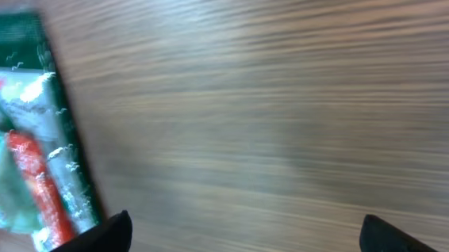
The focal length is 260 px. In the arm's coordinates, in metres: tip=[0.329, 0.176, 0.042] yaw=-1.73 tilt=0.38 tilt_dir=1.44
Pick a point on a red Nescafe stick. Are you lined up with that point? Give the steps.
Red Nescafe stick: pixel (23, 145)
Where the gripper would land: (282, 157)
Gap right in the picture ≈ -0.211 m
Gap up in the picture ≈ -0.026 m (measured in the arm's xy plane; from this camera angle, the point appears above the landing spot)
Picture right, in the arm's axes = (cos(yaw), sin(yaw)) = (cos(-1.73), sin(-1.73)) = (-0.159, -0.987)
Picture up, in the arm's axes = (-sin(yaw), cos(yaw)) = (0.987, -0.159)
Move = gap right × picture right + gap up × picture up = -0.211 × (-0.159, -0.987) + (-0.026) × (0.987, -0.159) = (0.008, 0.212) m
Target = tip + move = (0.329, 0.176) + (0.008, 0.212) = (0.337, 0.388) m
Length of the move = √(0.008² + 0.212²) = 0.212 m
Lined up (within 0.02 m)? 0.212 ≥ 0.02, so no
